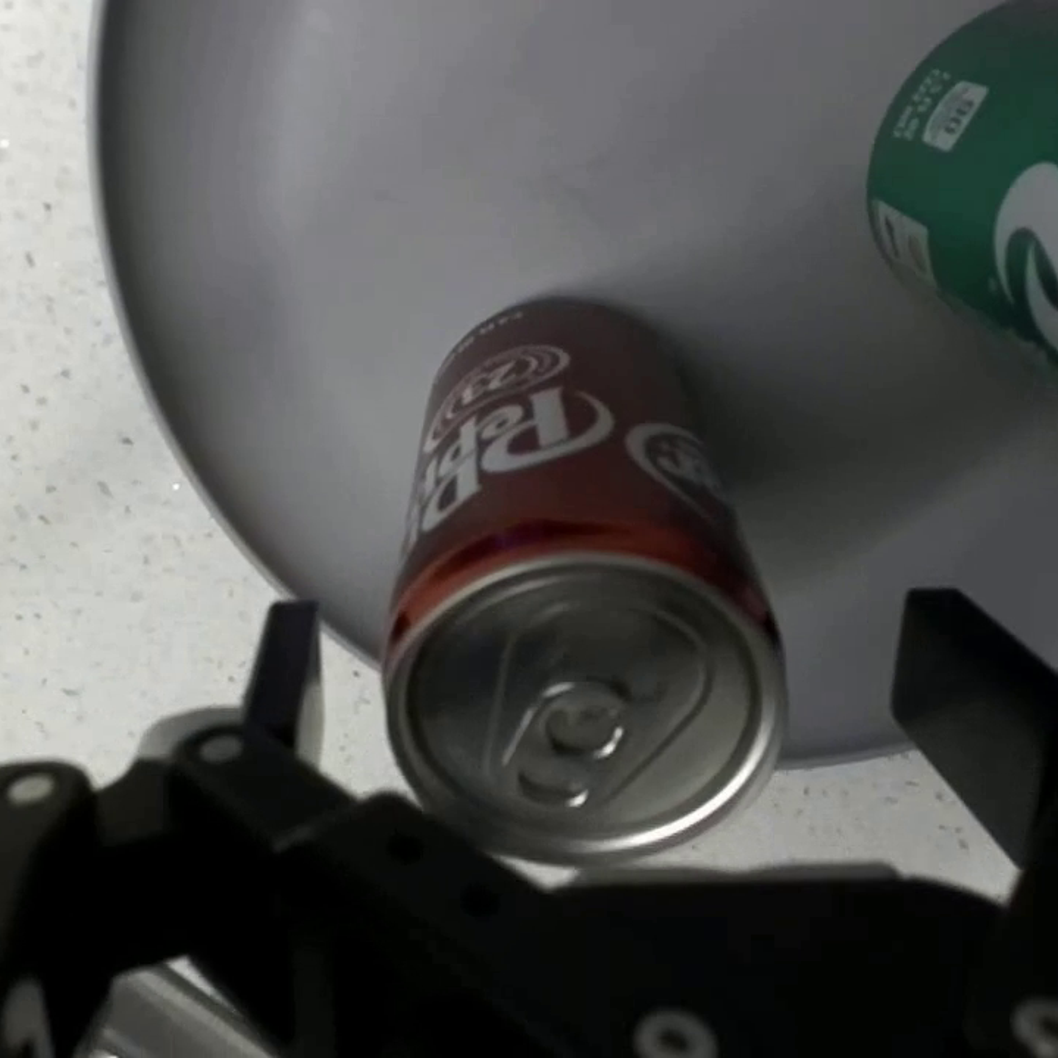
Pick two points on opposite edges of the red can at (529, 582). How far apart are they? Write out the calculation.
True span ≈ 4.8 cm
Edges: (391, 594), (754, 563)
Apparent span = √((754 - 391)² + (594 - 563)²) = 364 px
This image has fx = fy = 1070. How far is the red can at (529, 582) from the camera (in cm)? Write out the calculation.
Distance = focal length × true span / apparent span = 1070 × 4.8 / 364 = 14.1 cm
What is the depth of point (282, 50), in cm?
20.6
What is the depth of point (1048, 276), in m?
0.141
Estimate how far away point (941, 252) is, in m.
0.173
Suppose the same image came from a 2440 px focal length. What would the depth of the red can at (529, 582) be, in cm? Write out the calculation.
Distance = focal length × true span / apparent span = 2440 × 4.8 / 364 = 32.2 cm
